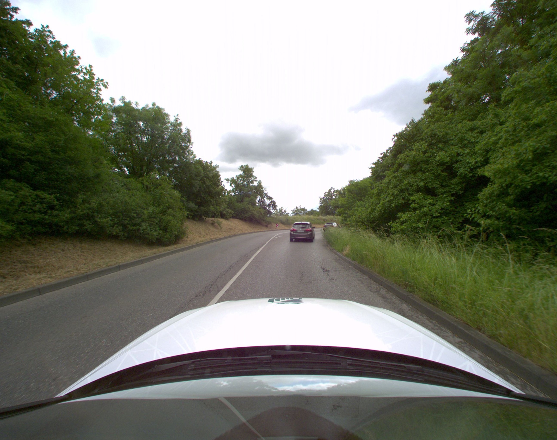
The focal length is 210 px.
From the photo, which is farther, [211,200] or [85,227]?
[211,200]

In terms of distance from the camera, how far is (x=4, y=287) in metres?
4.09

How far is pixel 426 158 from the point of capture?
7.99 metres

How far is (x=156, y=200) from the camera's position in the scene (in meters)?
12.1

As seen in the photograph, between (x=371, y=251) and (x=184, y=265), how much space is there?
6.02 metres

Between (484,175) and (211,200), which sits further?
(211,200)

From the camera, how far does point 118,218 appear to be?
9.32m

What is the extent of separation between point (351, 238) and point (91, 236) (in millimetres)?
10558

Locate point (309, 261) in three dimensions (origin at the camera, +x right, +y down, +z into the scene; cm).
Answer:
(102, 159, 783)

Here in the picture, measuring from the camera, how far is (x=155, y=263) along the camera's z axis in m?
7.43

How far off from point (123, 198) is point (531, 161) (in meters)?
13.6

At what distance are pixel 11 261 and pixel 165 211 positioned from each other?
23.5ft

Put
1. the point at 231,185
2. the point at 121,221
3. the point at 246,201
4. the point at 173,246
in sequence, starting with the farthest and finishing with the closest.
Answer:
the point at 231,185 > the point at 246,201 > the point at 173,246 > the point at 121,221

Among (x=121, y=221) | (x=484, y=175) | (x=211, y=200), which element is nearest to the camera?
(x=484, y=175)

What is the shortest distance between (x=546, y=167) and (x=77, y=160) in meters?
12.5

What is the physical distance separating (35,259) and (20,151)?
10.1ft

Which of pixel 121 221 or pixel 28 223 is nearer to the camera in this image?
pixel 28 223

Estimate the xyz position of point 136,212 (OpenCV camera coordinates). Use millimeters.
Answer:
(-7060, -314, 10114)

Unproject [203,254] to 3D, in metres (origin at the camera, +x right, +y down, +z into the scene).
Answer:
(-3.47, 1.57, 9.14)

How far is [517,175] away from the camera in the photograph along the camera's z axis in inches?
158

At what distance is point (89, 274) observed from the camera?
5329 millimetres

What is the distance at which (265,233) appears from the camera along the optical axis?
25145mm

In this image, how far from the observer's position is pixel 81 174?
24.0ft
